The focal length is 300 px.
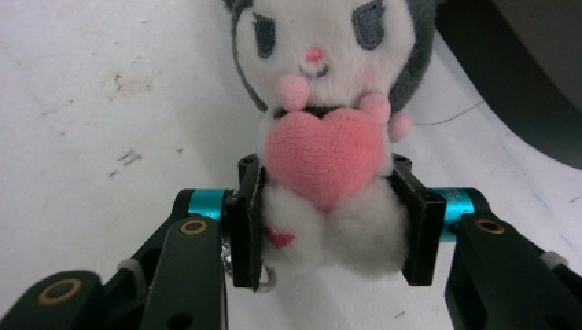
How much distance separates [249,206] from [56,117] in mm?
107

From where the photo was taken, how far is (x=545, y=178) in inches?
4.96

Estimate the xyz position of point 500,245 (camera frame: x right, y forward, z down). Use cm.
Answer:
(4.4, 6.2, 1.7)

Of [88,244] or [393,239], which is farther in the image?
[88,244]

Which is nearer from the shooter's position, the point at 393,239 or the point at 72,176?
the point at 393,239

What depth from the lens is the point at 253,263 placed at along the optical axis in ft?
0.252

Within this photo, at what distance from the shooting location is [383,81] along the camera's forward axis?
7.8cm

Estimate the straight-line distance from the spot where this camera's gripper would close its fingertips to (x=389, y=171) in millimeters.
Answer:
33

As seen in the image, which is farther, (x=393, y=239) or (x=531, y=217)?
(x=531, y=217)

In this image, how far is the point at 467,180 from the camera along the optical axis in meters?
0.125

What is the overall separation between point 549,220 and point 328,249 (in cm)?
10.9

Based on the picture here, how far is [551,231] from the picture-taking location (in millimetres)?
124

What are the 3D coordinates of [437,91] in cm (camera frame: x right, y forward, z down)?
(6.3, 12.8, -3.1)

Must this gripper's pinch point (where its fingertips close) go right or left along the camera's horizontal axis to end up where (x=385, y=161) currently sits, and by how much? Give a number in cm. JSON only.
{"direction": "right", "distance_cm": 1.7}

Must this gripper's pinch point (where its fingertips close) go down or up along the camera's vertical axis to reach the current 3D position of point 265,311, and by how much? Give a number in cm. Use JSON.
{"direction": "down", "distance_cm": 5.3}

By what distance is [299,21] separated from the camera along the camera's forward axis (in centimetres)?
7.3

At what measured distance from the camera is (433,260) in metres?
0.076

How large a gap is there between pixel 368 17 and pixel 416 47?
0.016 metres

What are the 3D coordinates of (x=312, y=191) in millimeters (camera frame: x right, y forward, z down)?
(5, 76, 7)

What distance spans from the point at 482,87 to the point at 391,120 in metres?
0.064

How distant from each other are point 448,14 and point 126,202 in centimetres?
15.2

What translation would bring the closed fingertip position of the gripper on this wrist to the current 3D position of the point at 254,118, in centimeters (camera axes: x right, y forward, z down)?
(-2.4, 1.3, -2.6)

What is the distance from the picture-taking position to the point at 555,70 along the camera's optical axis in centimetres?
9.9

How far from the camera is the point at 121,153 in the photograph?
0.124 m

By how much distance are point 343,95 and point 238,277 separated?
0.054m
